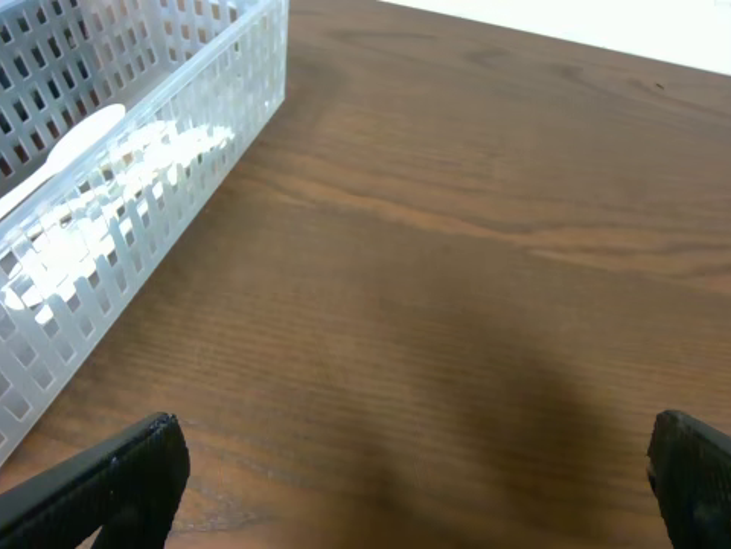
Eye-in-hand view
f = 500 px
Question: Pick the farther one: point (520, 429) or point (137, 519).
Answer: Point (520, 429).

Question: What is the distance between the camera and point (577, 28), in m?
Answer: About 0.52 meters.

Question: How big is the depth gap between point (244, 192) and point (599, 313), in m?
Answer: About 0.05 meters.

